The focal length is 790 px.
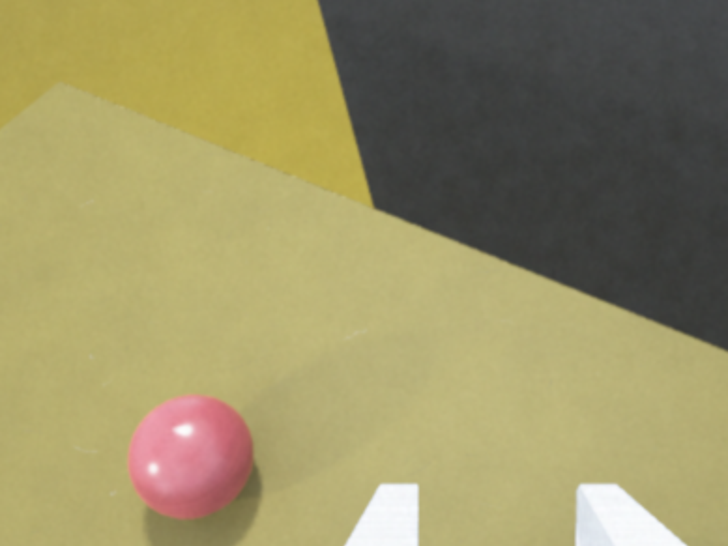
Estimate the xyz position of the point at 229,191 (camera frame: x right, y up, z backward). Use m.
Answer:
(-0.088, 0.054, -0.531)

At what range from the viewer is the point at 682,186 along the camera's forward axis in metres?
0.75

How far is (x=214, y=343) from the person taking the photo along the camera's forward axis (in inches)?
18.10

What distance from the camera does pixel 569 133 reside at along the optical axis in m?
0.79

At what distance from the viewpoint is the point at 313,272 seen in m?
0.48

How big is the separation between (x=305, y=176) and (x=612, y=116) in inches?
36.30

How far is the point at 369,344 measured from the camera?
439 millimetres

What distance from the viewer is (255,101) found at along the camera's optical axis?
1.75 m

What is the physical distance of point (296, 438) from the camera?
41.4cm

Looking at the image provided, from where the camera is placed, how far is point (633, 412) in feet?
1.26

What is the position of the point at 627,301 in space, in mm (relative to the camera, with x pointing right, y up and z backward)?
(322, -36, -944)
